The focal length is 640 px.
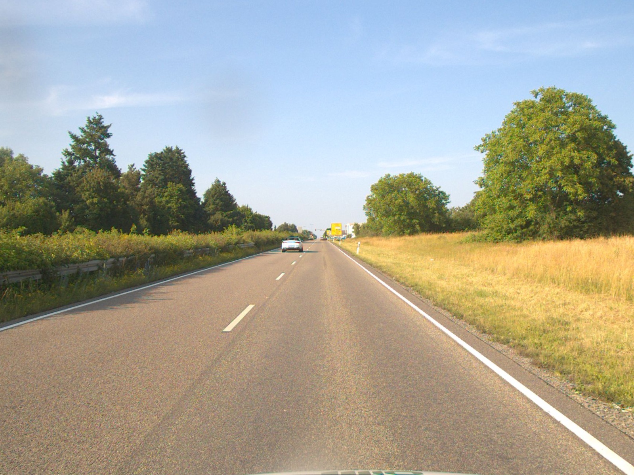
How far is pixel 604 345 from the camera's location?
8.96m

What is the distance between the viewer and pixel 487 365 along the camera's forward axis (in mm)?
7682

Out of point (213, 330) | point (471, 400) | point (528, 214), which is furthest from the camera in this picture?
point (528, 214)

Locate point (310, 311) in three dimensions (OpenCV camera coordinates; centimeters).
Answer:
(-13, 145, 1316)

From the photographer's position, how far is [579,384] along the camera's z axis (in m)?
6.85

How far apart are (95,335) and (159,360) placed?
2428 millimetres

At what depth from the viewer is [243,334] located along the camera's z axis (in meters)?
10.0

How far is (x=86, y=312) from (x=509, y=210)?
137 ft

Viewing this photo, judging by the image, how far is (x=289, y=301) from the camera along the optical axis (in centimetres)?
1485

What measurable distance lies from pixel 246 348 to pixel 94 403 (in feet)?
10.2

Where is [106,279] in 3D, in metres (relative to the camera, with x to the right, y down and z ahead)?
(-5.56, 1.05, 17.15)

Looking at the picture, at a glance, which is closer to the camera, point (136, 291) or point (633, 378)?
point (633, 378)

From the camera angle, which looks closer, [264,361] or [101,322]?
[264,361]

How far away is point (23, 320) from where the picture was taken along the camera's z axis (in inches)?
459

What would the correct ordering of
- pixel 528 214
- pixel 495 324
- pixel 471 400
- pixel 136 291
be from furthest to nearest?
1. pixel 528 214
2. pixel 136 291
3. pixel 495 324
4. pixel 471 400

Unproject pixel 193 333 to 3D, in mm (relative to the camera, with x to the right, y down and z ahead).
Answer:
(-1926, 1435, 10094)

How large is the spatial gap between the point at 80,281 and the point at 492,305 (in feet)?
33.1

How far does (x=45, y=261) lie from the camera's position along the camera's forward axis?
14302 mm

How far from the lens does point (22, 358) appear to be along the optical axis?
813cm

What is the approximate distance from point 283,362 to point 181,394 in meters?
1.82

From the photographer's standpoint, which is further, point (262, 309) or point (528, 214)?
point (528, 214)

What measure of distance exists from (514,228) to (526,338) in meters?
41.1

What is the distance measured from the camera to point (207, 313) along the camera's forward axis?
495 inches
